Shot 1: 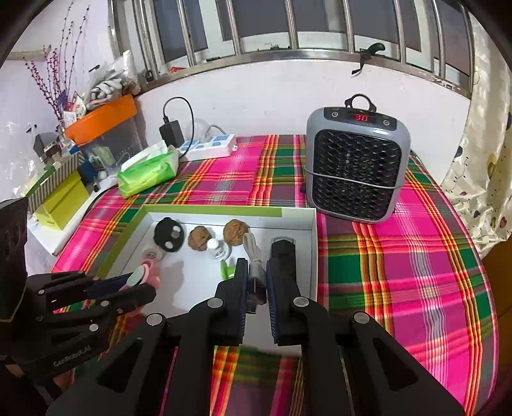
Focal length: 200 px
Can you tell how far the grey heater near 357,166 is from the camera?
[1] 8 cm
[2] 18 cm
[2] 18 cm

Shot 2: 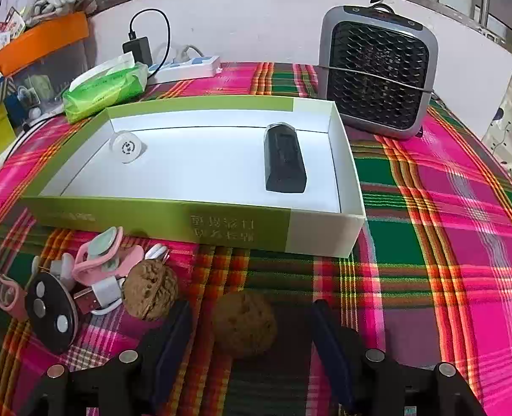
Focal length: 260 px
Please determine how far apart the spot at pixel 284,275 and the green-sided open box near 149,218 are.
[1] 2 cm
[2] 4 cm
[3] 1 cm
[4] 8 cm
[4] 8 cm

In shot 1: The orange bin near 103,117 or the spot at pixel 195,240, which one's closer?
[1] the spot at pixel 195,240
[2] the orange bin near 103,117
[1] the spot at pixel 195,240

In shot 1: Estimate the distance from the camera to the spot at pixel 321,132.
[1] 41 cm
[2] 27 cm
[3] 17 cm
[3] 17 cm

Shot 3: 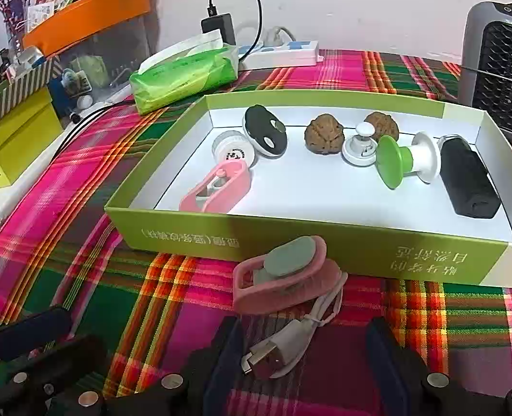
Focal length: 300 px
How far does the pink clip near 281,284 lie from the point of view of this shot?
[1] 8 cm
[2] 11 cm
[2] 11 cm

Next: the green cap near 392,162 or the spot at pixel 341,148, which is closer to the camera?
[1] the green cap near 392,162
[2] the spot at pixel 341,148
[1] the green cap near 392,162

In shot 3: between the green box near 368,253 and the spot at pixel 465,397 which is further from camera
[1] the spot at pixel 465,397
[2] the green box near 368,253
[2] the green box near 368,253

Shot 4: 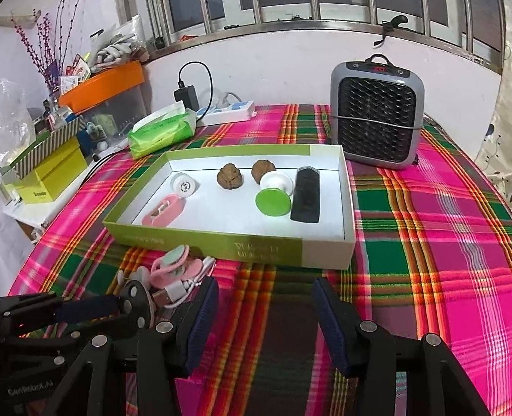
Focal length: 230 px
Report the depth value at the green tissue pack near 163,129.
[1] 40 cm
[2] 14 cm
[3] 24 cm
[1] 40 cm

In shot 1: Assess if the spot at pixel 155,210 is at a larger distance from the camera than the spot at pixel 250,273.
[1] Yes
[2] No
[1] Yes

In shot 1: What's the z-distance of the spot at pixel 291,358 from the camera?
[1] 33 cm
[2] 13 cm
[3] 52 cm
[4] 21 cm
[2] 13 cm

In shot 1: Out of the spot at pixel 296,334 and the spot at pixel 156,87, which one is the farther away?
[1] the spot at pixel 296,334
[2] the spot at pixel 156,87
[2] the spot at pixel 156,87

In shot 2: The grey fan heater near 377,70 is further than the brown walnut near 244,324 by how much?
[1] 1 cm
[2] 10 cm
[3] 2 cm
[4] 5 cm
[2] 10 cm

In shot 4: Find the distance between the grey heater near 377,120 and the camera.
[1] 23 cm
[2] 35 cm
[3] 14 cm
[1] 23 cm

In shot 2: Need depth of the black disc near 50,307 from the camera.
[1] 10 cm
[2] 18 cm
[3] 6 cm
[1] 10 cm

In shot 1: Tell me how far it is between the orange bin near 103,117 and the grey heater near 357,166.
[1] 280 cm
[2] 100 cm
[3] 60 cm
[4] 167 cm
[3] 60 cm

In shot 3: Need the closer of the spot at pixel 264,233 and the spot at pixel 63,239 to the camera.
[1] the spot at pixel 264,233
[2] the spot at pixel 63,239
[1] the spot at pixel 264,233

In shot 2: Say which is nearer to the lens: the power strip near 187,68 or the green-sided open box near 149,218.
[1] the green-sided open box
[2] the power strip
[1] the green-sided open box

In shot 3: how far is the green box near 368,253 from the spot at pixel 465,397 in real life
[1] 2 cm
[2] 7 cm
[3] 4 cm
[2] 7 cm

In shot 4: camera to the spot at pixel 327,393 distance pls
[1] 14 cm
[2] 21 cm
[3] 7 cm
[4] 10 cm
[4] 10 cm

